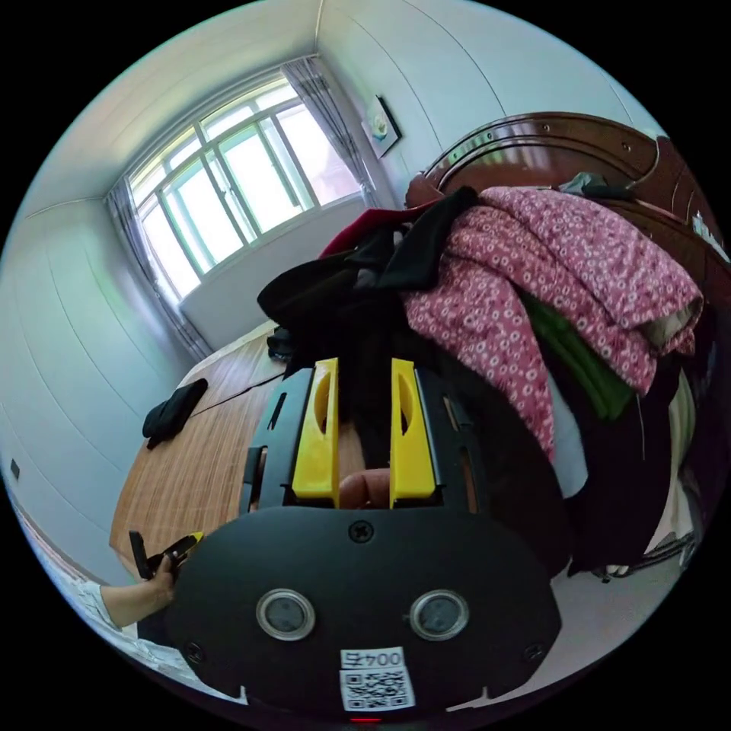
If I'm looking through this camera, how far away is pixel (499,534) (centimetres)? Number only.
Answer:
4.1
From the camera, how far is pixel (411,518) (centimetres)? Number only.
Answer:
4.7
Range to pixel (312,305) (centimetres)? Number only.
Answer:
44.4
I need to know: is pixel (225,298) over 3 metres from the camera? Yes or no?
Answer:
no
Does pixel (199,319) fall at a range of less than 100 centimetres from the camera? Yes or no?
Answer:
no
